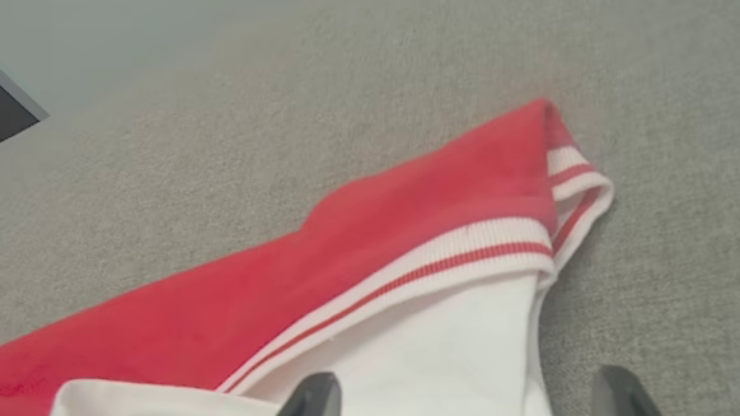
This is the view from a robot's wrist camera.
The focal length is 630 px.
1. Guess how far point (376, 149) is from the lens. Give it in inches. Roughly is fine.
about 9 inches
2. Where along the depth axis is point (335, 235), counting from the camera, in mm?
about 168 millimeters
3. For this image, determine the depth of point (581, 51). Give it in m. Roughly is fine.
about 0.21 meters
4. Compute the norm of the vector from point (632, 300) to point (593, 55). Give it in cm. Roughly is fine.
about 10 centimeters
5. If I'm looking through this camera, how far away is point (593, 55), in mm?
about 206 millimeters
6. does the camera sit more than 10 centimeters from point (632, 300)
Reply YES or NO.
YES
